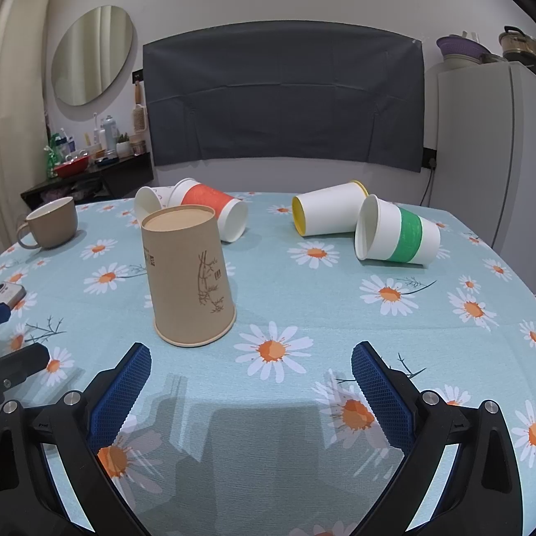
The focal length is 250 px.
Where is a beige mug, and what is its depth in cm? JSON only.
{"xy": [52, 224], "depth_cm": 32.2}
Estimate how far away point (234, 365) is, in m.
0.164
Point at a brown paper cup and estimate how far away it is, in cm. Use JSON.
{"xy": [187, 278], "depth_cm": 15.6}
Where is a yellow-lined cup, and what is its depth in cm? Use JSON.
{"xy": [325, 211], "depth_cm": 29.1}
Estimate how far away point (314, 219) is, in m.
0.293
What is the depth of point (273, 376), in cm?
15.6
